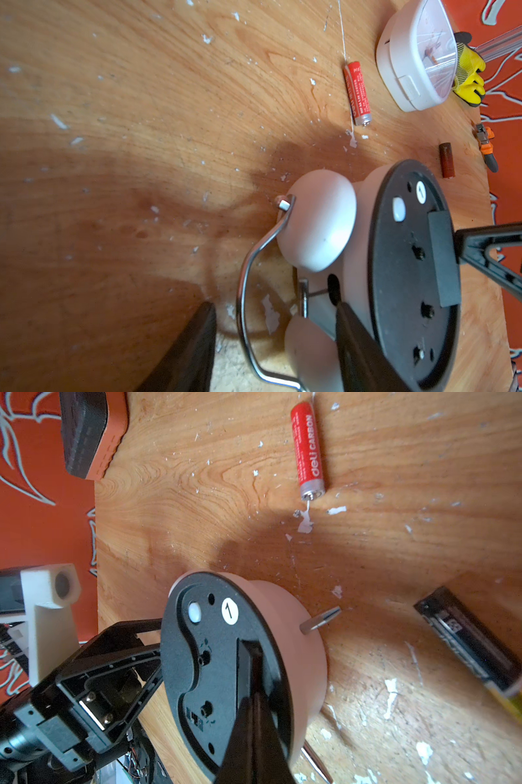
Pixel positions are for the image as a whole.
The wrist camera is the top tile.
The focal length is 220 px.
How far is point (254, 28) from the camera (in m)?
0.135
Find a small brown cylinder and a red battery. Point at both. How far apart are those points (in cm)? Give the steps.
Small brown cylinder: at (446, 160), depth ≈ 31.8 cm
Red battery: at (358, 93), depth ≈ 18.2 cm
Offset across the image ≈ 17.9 cm
Depth offset = 31.8 - 18.2 = 13.6 cm
Distance = √(offset across the image² + depth offset²) = √(17.9² + 13.6²) = 22.5 cm
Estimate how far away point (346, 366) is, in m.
0.083
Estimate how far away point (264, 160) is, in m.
0.129
